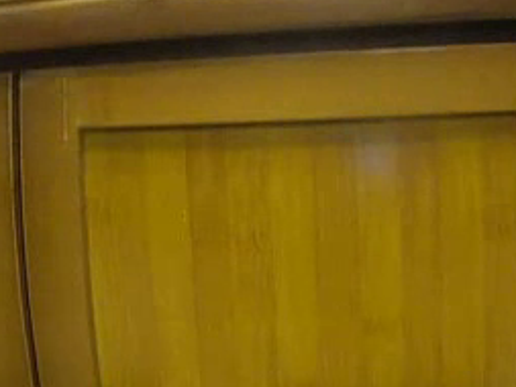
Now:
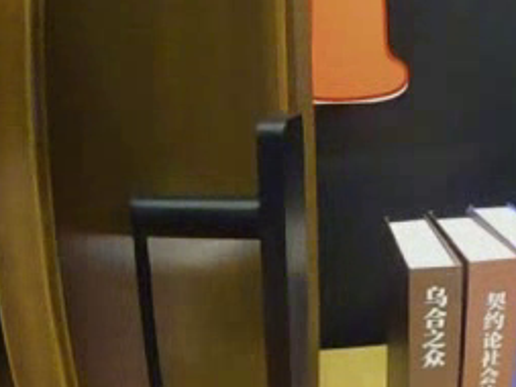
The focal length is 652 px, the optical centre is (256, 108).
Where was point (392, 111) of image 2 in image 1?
out of view
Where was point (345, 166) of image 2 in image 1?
out of view
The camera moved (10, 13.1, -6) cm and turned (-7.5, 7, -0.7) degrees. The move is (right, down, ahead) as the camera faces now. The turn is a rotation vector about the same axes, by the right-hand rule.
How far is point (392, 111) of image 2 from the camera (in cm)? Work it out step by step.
Same point in image 1: out of view, so can't triangulate
Estimated depth ≈ 85.2 cm
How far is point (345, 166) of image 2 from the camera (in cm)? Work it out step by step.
Same point in image 1: out of view, so can't triangulate
Estimated depth ≈ 85.9 cm
